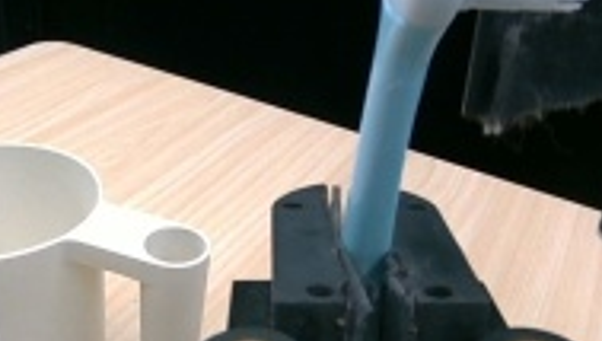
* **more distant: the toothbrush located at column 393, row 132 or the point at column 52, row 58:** point at column 52, row 58
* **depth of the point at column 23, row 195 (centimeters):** 27
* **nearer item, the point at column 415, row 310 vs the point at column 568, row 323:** point at column 415, row 310
